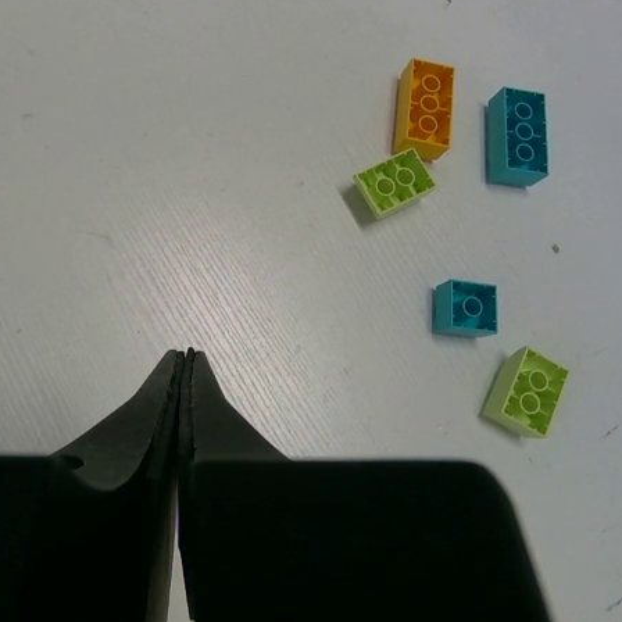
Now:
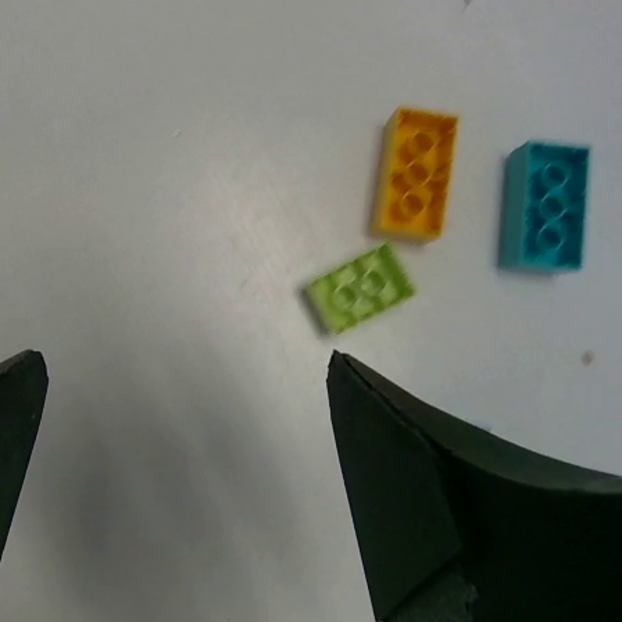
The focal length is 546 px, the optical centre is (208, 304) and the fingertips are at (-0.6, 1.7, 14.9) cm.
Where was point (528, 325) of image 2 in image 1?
[512, 223]
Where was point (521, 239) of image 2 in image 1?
[505, 153]
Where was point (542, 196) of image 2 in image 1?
[516, 124]
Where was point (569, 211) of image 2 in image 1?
[536, 136]
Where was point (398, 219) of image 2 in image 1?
[418, 135]
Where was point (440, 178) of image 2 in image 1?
[445, 108]
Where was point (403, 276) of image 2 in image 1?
[426, 172]
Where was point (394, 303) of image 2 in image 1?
[421, 192]
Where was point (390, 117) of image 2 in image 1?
[404, 69]
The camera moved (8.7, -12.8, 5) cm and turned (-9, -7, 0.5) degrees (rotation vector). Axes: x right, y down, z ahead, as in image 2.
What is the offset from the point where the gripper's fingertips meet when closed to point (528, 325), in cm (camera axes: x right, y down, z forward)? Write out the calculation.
Same point in image 1: (512, 223)
Lens distortion: small
Corrected for the turn = (512, 223) rotated by (9, 7, -0.5) degrees = (620, 118)
Parallax in y = 118 - 325 = -207 px
Pixels from centre = 118 - 304 = -186 px
Depth = (focal length * move down - pixels from centre * move ahead) / parallax = (546 * (-12.8) - (-186) * 5) / (-207) = (-6988.8 - (-930)) / (-207) = -6058.8 / (-207) = 29.3 cm
Right of the camera: about 17.4 cm
Down from the camera: about 1.2 cm
From the fingertips = (right, down, depth) - fingertips = (17.4, 1.2, 29.3) - (-0.6, 1.7, 14.9) = (18.0, -0.5, 14.4) cm
Between the fingers? no
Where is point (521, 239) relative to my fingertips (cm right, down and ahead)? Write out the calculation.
Same point in image 1: (505, 153)
Lens distortion: small
Corrected for the turn = (505, 153) rotated by (9, 7, -0.5) degrees = (619, 35)
Parallax in y = 35 - 239 = -204 px
Pixels from centre = 35 - 304 = -269 px
Depth = (focal length * move down - pixels from centre * move ahead) / parallax = (546 * (-12.8) - (-269) * 5) / (-204) = (-6988.8 - (-1345)) / (-204) = -5643.8 / (-204) = 27.7 cm
Right of the camera = (x - centre x) * depth / focal length = (521 - 208) * 27.7 / 546 = 15.9 cm
Down from the camera = (y - centre y) * depth / focal length = (239 - 304) * 27.7 / 546 = -3.3 cm
From the fingertips = (right, down, depth) - fingertips = (15.9, -3.3, 27.7) - (-0.6, 1.7, 14.9) = (16.5, -5.0, 12.8) cm
Between the fingers? no
